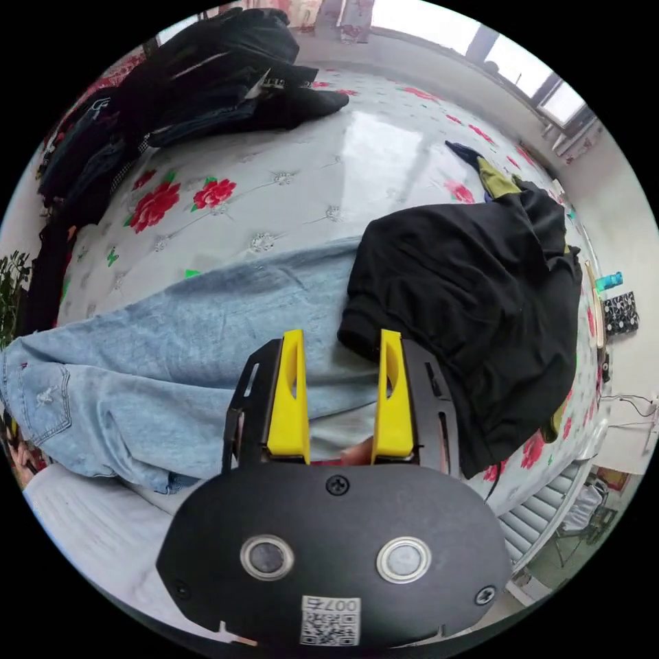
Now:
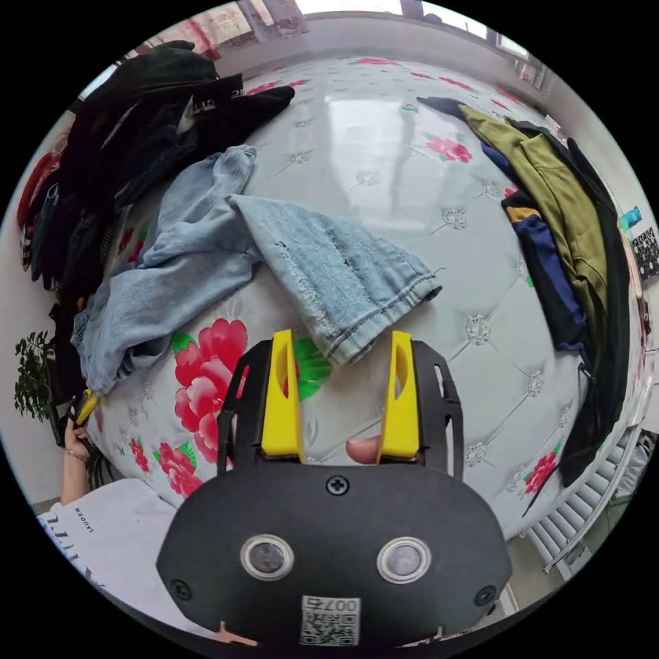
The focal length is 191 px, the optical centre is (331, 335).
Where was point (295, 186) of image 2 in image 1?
[339, 182]
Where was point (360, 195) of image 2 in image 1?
[389, 207]
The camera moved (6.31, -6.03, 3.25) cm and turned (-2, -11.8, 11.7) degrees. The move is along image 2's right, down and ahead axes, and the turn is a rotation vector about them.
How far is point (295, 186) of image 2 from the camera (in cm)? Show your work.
In image 1: (339, 182)
Lens distortion: too large to triangulate
Depth by eye ≈ 21.8 cm
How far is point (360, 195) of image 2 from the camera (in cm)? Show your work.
In image 1: (389, 207)
Lens distortion: too large to triangulate
Depth by eye ≈ 20.2 cm
